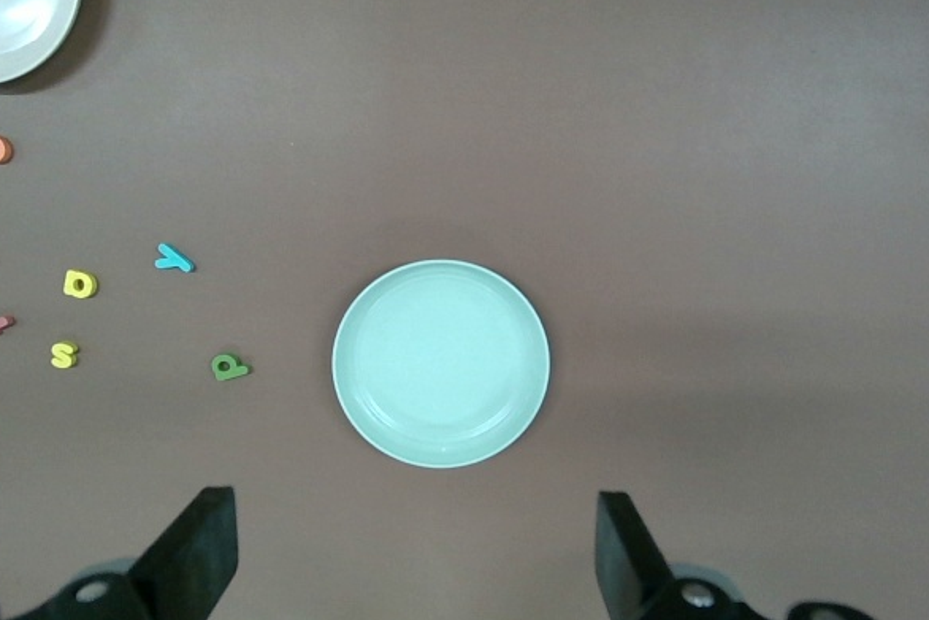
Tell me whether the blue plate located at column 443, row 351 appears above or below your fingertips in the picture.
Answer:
In the picture, the blue plate located at column 443, row 351 is above the fingertips.
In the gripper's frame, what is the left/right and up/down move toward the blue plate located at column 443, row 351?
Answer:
It's 0.003 meters left and 0.054 meters down.
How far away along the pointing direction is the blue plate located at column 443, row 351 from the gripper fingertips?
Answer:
0.413 meters more.
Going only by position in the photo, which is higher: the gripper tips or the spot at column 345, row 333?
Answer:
In the photo, the spot at column 345, row 333 appears higher than the gripper tips.
